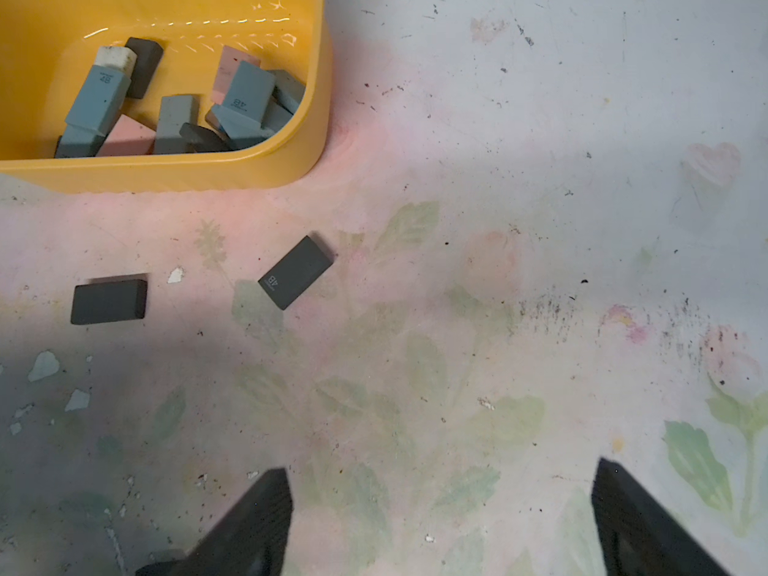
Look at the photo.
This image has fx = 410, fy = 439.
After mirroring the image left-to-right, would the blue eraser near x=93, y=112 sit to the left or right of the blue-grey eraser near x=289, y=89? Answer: Right
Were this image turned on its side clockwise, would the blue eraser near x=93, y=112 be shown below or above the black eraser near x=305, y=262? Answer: Above
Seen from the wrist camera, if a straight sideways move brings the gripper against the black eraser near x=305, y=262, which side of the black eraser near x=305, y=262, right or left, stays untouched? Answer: Left
